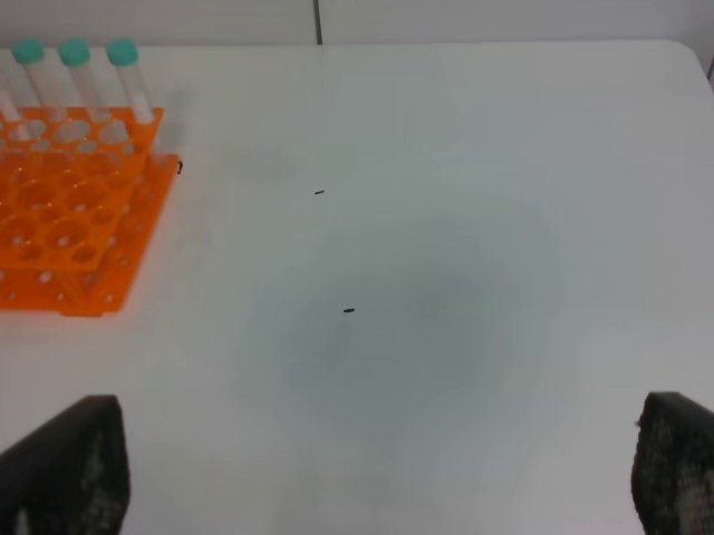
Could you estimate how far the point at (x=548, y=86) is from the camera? roughly 0.646 m
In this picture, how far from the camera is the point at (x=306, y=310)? roughly 0.473 m
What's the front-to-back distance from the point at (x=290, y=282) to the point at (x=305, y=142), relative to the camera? roughly 0.108 m
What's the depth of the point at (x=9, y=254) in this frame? roughly 0.451 m
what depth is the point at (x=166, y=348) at roughly 0.455 m
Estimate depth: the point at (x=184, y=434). roughly 0.413 m
